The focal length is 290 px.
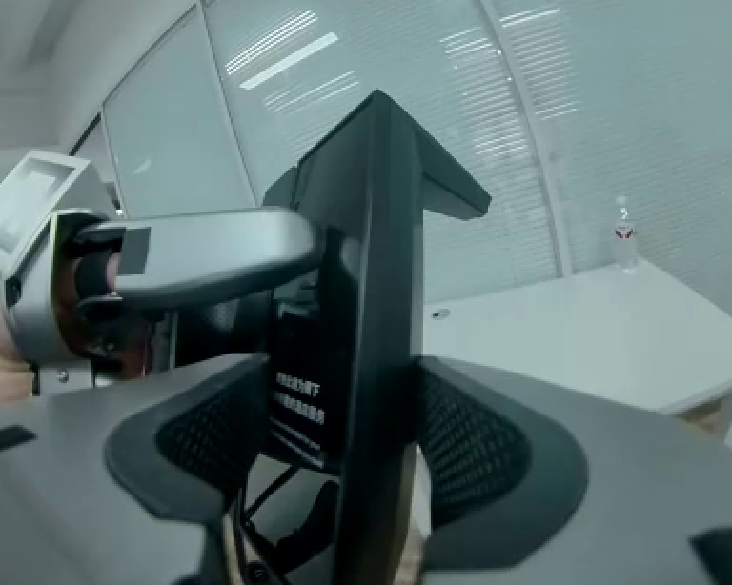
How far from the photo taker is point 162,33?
907 millimetres

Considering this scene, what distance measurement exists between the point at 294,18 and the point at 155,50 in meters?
0.941

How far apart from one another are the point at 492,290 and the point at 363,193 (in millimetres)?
1019

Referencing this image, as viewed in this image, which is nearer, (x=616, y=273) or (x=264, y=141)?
(x=616, y=273)

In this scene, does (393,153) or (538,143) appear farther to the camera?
(538,143)

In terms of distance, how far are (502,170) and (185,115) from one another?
4.748ft

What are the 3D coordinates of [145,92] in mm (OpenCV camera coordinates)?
(-1251, -1054, 1095)

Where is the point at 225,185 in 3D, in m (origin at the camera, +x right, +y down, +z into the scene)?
(-0.646, -0.468, 1.165)

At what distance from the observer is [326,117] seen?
92.0 centimetres

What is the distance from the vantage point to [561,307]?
0.781 m

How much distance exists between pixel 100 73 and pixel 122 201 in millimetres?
946

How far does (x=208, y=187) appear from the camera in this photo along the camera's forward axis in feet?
3.944

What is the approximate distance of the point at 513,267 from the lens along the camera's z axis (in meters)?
0.968

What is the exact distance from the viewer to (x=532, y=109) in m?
0.709

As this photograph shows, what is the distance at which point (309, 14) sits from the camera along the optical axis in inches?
29.59

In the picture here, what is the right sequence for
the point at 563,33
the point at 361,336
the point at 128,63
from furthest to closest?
the point at 128,63
the point at 563,33
the point at 361,336

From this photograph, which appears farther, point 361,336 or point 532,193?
point 532,193

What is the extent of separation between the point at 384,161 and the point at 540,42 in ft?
3.405

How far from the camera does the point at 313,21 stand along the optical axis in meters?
0.764

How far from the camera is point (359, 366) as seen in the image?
0.107 m

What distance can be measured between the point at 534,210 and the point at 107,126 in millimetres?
2473

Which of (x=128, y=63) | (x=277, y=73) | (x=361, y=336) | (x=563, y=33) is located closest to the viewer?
(x=361, y=336)

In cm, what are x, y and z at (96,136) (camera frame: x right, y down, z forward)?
(-202.7, -104.1, 141.9)
